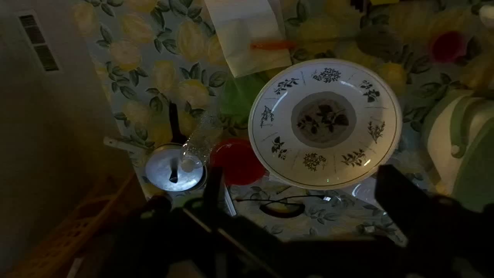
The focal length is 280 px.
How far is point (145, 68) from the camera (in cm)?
70.1
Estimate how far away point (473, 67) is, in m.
0.573
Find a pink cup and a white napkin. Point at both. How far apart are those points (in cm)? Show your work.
Pink cup: at (447, 46), depth ≈ 55.7 cm
White napkin: at (247, 22), depth ≈ 59.5 cm
Offset in the image plane ≈ 39.9 cm
Depth offset = 59.5 - 55.7 = 3.8 cm
Straight-line distance = sqrt(offset in the image plane^2 + depth offset^2) = sqrt(39.9^2 + 3.8^2) = 40.1 cm
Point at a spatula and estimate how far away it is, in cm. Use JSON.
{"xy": [272, 44], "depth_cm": 60.4}
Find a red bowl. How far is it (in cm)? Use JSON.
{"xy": [237, 161], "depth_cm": 76.6}
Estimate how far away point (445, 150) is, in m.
0.515
